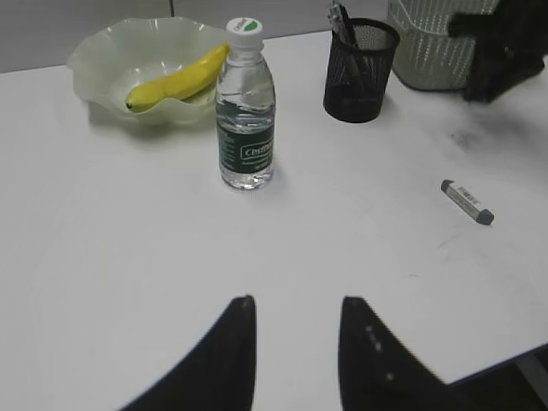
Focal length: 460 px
Question: How far does the arm still need to advance before the fingertips are even with the grey stick?
[A] 158 mm
[B] 239 mm
[C] 359 mm
Answer: [C]

Question: How far does the arm still need to advance before the fingertips are even with the bottle?
[A] 329 mm
[B] 162 mm
[C] 669 mm
[D] 80 mm
Answer: [A]

Question: How far apart sideways are the gripper tips and the grey stick, and in what direction?
[A] right by 185 mm
[B] left by 185 mm
Answer: [A]

Question: From the wrist camera, does the bottle show up left or right of the gripper?
[A] right
[B] left
Answer: [B]

